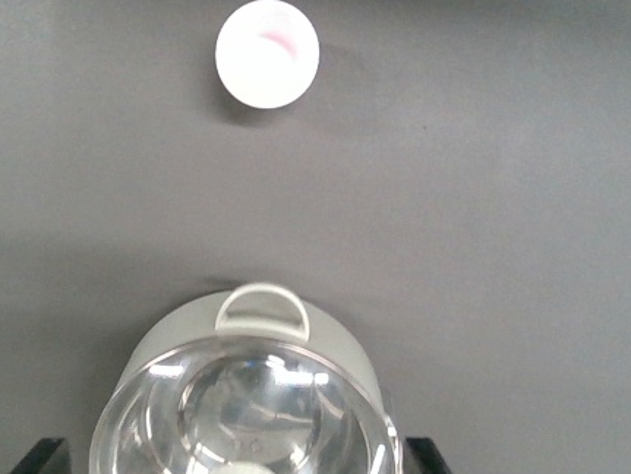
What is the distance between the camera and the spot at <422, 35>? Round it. About 51 centimetres.
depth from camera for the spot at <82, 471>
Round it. About 56 centimetres from the camera.
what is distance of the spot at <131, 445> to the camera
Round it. I'd estimate 44 centimetres.
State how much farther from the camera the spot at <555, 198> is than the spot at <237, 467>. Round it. It's 15 centimetres farther away.
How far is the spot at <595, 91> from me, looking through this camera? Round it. Estimated at 53 centimetres.
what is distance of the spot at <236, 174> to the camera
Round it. Maybe 52 centimetres.
